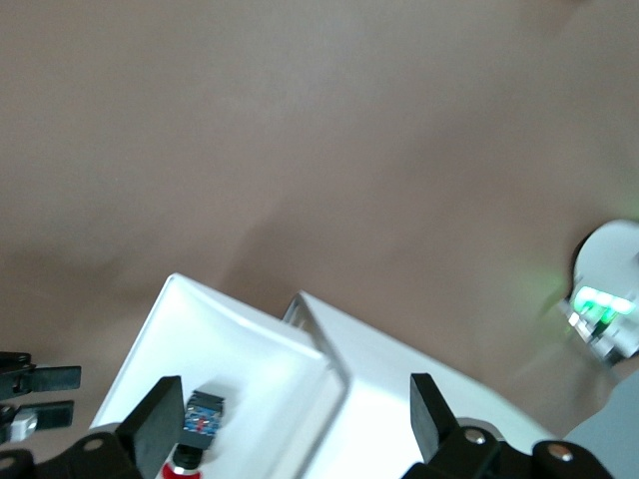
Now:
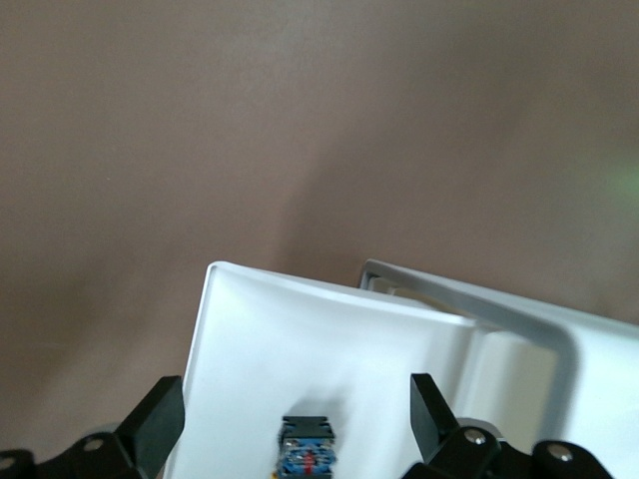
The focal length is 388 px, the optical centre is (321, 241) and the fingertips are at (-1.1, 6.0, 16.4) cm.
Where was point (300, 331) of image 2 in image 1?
[220, 336]
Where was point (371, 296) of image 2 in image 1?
[274, 327]
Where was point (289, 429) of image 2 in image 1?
[194, 399]
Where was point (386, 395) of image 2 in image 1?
[270, 394]
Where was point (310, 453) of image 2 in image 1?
[204, 418]
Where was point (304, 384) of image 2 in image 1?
[213, 372]
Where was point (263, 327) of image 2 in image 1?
[195, 327]
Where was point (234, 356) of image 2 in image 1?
[170, 341]
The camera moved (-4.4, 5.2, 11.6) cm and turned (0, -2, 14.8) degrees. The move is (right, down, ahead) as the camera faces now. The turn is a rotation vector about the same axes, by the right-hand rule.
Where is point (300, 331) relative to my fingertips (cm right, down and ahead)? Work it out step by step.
Match in image 1: (220, 336)
Lens distortion: small
Corrected for the turn = (220, 336) rotated by (0, 2, -14.8) degrees = (261, 356)
Shift in x = 261 − 300 = -39 px
Pixels from centre = 261 − 321 = -60 px
Depth = (focal length × move right − pixels from centre × move ahead) / shift = (388 × (-4.4) − (-60) × 11.6) / (-39) = (-1707.2 − (-696)) / (-39) = -1011.2 / (-39) = 25.9 cm
Right of the camera = (x − centre x) × depth / focal length = (300 − 321) × 25.9 / 388 = -1.4 cm
Down from the camera = (y − centre y) × depth / focal length = (331 − 241) × 25.9 / 388 = 6.0 cm
From the fingertips = (right, down, depth) − fingertips = (-1.4, 6.0, 25.9) − (-1.1, 6.0, 16.4) = (-0.3, 0.0, 9.5) cm
Between the fingers? no
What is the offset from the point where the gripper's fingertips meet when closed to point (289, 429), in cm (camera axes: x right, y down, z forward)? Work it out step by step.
Match in image 1: (194, 399)
Lens distortion: small
Corrected for the turn = (194, 399) rotated by (0, 2, -14.8) degrees = (253, 423)
Shift in x = 253 − 289 = -36 px
Pixels from centre = 253 − 321 = -68 px
Depth = (focal length × move right − pixels from centre × move ahead) / shift = (388 × (-4.4) − (-68) × 11.6) / (-36) = (-1707.2 − (-788.8)) / (-36) = -918.4 / (-36) = 25.5 cm
Right of the camera ≈ -2.2 cm
Down from the camera ≈ 12.6 cm
From the fingertips = (right, down, depth) − fingertips = (-2.2, 12.6, 25.5) − (-1.1, 6.0, 16.4) = (-1.1, 6.6, 9.1) cm
Between the fingers? no
